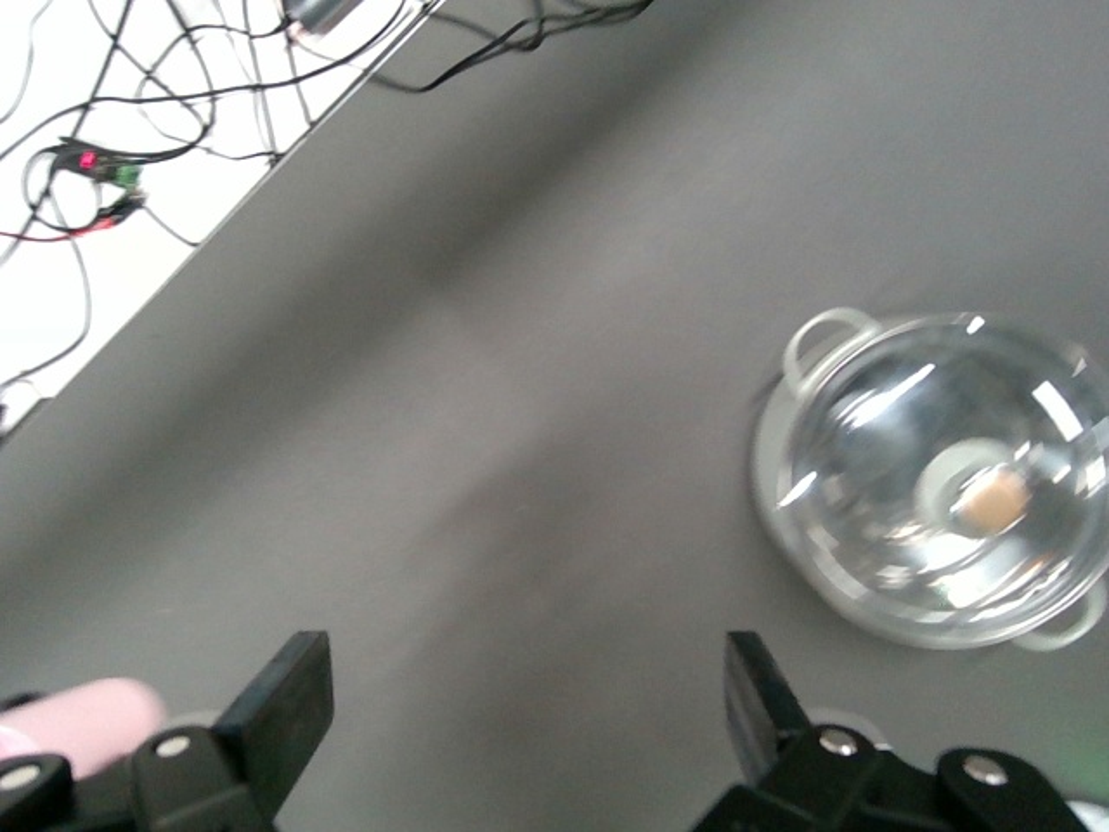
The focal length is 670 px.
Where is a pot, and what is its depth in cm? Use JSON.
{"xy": [929, 472], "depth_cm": 44.3}
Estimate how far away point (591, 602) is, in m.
0.650
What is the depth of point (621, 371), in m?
0.628
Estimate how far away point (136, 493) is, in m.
0.696
